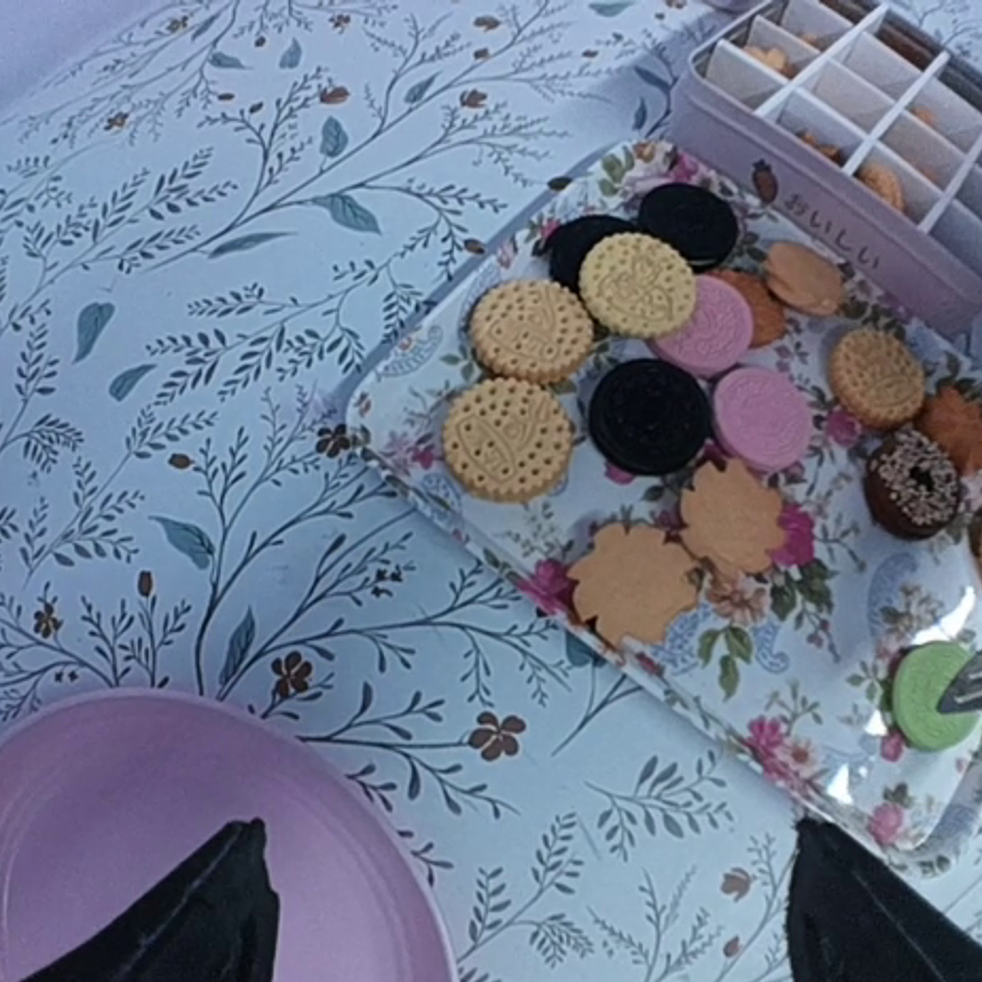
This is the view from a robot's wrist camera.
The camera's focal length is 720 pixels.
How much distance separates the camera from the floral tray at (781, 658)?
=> Approximately 25.6cm.
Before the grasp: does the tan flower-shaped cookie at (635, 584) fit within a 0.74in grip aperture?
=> No.
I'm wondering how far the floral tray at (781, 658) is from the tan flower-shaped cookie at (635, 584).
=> Approximately 6.6cm.
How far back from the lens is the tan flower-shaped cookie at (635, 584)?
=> Approximately 24.7cm.
